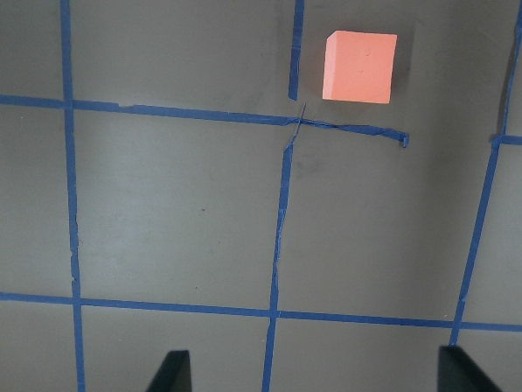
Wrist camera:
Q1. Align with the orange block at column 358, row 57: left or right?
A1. right

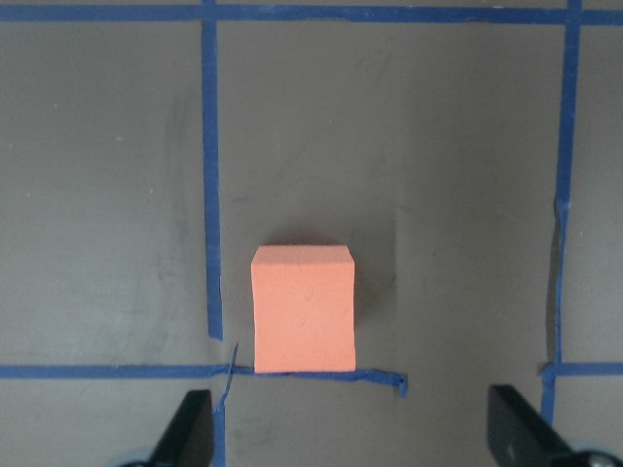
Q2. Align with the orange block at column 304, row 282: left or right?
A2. left

